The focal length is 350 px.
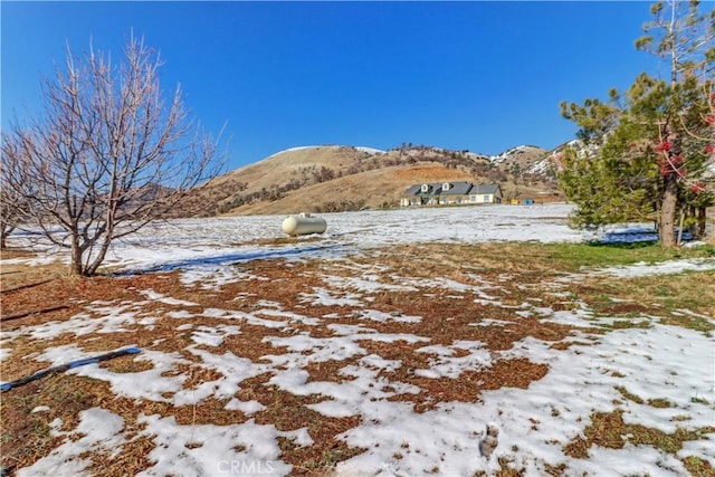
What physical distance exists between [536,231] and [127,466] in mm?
20452

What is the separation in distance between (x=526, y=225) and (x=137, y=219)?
22.0 m

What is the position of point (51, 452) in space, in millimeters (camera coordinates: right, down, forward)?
(-2589, 1817, 2979)

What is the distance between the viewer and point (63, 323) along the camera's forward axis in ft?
20.9

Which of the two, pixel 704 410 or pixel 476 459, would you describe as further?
pixel 704 410

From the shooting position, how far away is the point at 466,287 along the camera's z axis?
8.16m

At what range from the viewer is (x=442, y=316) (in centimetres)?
616

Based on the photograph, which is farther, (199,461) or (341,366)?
(341,366)

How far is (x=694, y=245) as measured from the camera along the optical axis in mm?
11797

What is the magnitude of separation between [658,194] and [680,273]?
4735 millimetres

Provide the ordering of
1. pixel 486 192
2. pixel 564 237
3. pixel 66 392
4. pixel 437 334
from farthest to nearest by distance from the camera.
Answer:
pixel 486 192 > pixel 564 237 > pixel 437 334 > pixel 66 392

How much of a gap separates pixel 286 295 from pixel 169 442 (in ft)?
15.7

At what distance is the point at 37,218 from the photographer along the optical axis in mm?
8789

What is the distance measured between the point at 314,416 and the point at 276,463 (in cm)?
66

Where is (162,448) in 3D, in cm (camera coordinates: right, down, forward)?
(-165, 177, 297)

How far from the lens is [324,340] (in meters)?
5.24

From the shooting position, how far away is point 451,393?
3.70 meters

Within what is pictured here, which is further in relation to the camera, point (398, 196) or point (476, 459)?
point (398, 196)

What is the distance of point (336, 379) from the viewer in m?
4.11

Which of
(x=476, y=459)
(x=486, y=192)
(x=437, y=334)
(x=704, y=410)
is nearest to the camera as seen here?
(x=476, y=459)

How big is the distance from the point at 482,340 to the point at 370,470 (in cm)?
299

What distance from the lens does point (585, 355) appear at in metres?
4.48

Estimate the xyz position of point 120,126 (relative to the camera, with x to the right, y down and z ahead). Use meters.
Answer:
(-6.03, -2.84, 8.93)
